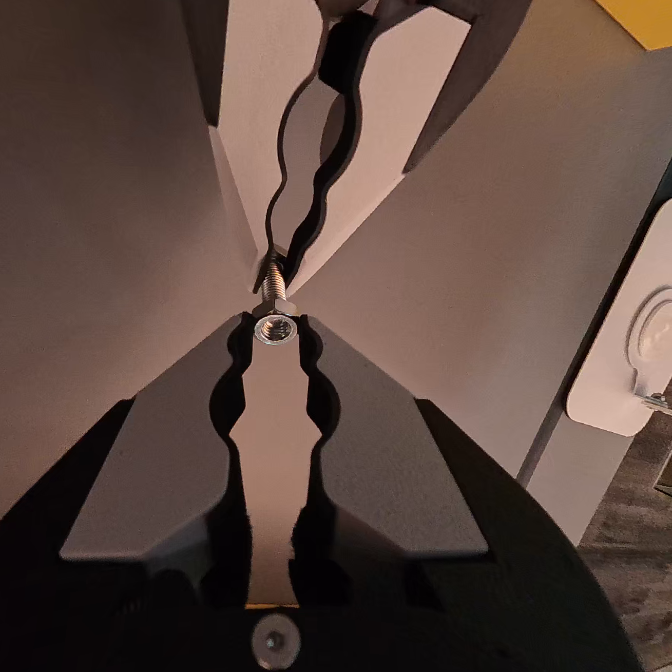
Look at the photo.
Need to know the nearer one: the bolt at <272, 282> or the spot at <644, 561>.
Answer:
The closer one is the bolt at <272, 282>.
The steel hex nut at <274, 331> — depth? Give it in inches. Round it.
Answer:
6 inches from the camera.
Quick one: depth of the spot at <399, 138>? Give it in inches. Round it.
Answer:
Around 5 inches.
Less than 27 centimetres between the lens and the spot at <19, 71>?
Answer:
yes
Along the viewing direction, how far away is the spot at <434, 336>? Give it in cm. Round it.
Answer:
It's roughly 33 centimetres from the lens.
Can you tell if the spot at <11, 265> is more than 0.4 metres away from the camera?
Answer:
no
